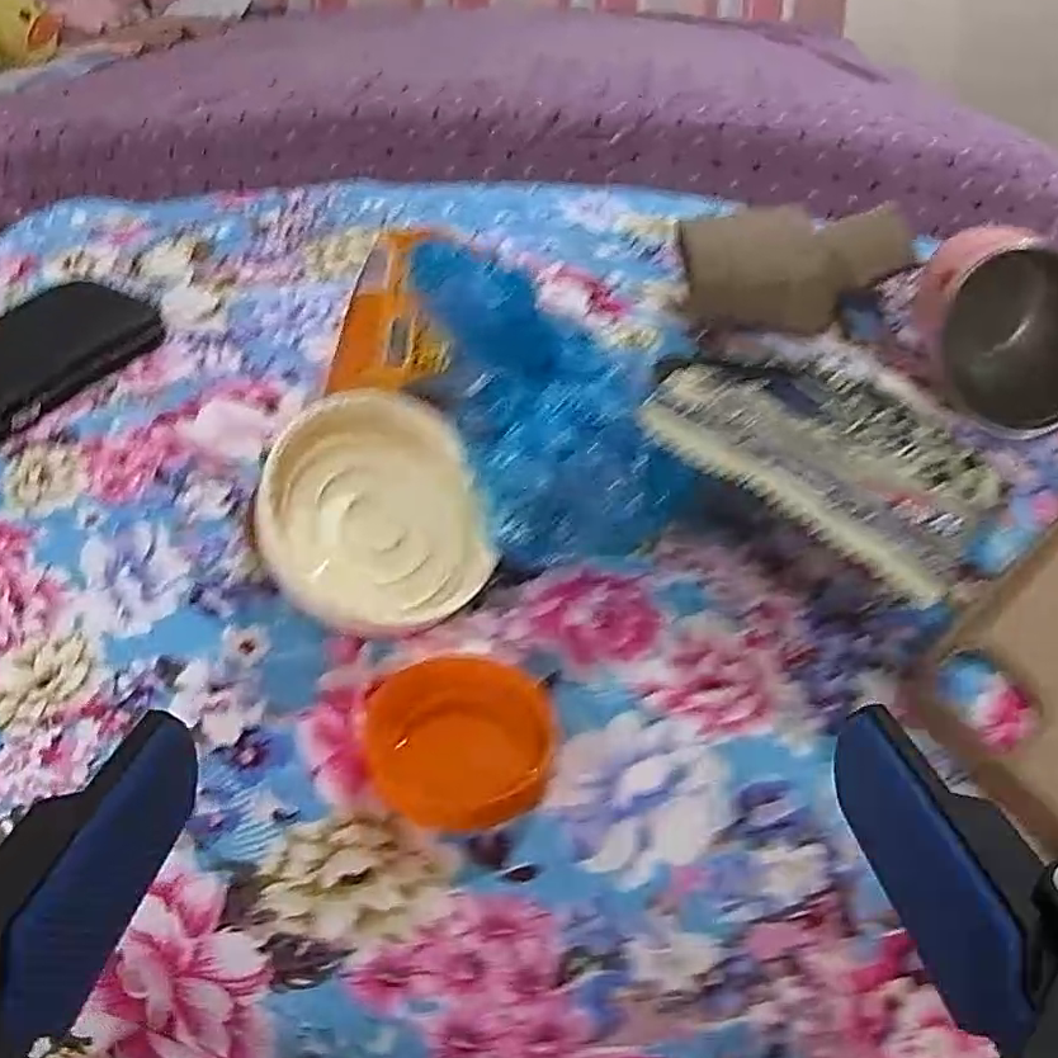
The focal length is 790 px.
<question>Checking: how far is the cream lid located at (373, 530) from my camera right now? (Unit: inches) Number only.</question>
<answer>8</answer>
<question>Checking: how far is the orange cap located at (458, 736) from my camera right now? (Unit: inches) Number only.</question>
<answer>6</answer>
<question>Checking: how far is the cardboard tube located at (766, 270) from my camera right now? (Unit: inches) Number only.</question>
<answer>11</answer>
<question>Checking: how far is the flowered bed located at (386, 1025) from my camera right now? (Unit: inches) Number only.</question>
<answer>5</answer>
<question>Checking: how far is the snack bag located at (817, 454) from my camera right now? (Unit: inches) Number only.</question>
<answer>7</answer>
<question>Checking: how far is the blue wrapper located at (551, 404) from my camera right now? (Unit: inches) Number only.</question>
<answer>8</answer>
